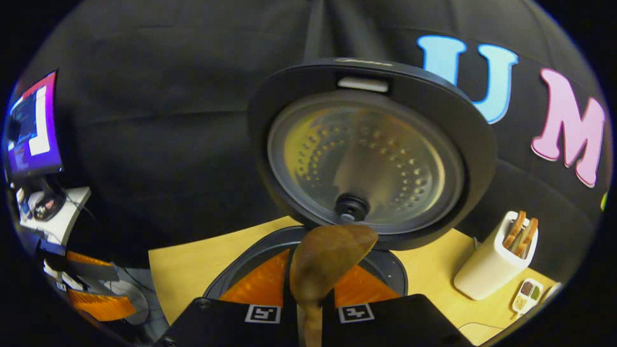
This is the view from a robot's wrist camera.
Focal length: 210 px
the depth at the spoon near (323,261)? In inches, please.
3.7 in or so.
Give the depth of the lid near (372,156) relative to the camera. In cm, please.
Its depth is about 18.1 cm.
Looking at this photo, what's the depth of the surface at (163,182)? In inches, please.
31.7 in or so.
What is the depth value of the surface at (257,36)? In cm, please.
Its depth is about 68.4 cm.
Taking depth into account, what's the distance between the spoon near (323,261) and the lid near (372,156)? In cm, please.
Somewhere around 12.1 cm.
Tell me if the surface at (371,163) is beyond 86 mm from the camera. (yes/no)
yes
